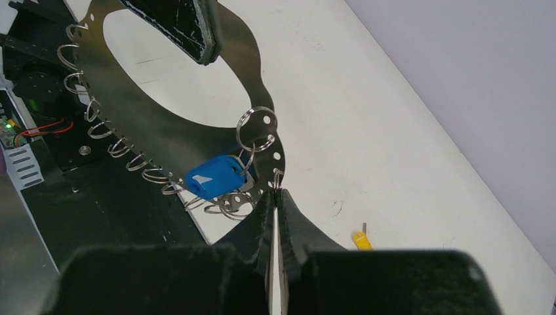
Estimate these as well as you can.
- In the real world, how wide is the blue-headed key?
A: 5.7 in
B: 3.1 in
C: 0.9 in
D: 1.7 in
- C
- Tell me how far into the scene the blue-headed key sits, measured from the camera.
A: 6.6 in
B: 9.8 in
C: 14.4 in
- A
